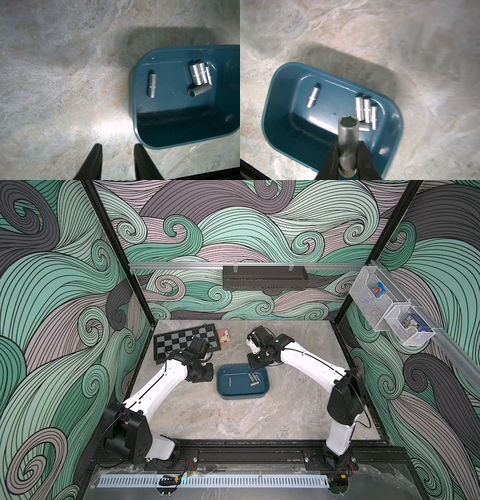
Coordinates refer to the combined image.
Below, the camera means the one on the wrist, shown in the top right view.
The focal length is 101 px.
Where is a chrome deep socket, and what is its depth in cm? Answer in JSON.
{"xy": [348, 132], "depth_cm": 6.9}
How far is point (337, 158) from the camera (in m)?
0.07
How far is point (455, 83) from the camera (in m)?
0.20
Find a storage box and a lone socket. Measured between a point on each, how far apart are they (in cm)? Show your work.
Storage box: pixel (277, 124), depth ~ 22.4 cm
Lone socket: pixel (313, 97), depth ~ 23.5 cm
Offset across the image ~ 9.4 cm
Depth offset = 23.5 - 22.4 = 1.1 cm
Total distance = sqrt(offset across the image**2 + depth offset**2) = sqrt(9.4**2 + 1.1**2) = 9.5 cm
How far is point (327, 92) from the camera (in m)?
0.23
